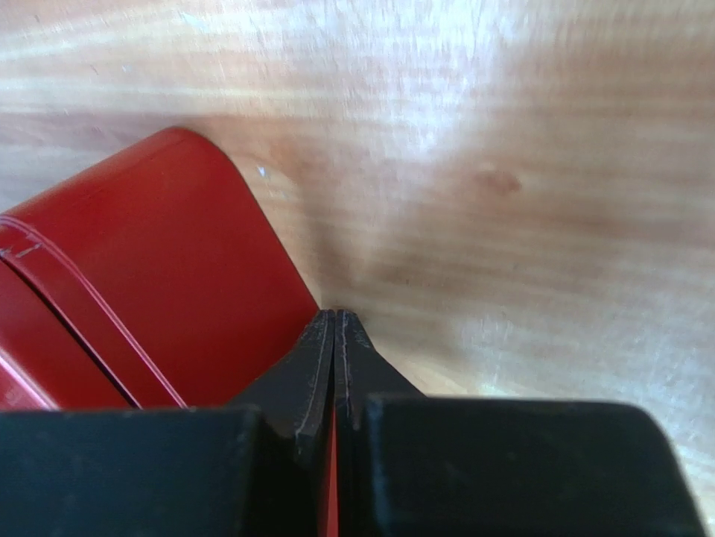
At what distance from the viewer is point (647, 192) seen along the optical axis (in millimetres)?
88

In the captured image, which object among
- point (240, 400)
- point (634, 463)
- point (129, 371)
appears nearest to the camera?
point (634, 463)

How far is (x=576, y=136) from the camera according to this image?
8.8 cm

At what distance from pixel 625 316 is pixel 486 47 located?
0.063 metres

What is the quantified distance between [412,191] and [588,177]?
3.7 centimetres

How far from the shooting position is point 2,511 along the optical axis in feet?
0.096

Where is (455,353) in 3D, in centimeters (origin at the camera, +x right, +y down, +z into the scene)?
(2.7, 2.4, 13.6)

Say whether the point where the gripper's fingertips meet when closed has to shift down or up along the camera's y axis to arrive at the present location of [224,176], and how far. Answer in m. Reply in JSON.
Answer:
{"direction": "up", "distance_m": 0.042}

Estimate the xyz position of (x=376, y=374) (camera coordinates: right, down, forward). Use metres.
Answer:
(0.004, 0.020, 0.093)

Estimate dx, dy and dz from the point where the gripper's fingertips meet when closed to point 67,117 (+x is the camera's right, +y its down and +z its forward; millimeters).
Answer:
(-94, -69, 13)

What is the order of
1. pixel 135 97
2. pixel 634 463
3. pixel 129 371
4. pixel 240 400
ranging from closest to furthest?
pixel 634 463 < pixel 240 400 < pixel 129 371 < pixel 135 97

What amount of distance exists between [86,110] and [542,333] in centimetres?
15.5

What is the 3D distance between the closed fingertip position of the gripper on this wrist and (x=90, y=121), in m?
0.106

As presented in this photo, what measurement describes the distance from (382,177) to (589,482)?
90 millimetres

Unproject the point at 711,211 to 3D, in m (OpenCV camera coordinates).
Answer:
(0.061, -0.010, 0.085)

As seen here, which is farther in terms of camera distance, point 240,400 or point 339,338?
point 339,338

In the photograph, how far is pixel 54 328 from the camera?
0.101 meters

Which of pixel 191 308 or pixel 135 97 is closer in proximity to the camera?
pixel 191 308

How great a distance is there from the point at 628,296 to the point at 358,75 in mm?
73

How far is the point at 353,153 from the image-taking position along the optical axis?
0.114m

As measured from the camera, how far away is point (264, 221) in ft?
0.458

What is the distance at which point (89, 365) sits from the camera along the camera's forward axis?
104 millimetres

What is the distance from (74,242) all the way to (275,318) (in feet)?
0.179

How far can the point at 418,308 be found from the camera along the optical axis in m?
0.133

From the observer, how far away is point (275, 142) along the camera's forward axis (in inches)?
4.84

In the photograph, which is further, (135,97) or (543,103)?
(135,97)

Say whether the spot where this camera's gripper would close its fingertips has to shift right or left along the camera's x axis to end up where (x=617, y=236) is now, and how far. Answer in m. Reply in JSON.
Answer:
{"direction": "right", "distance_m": 0.058}
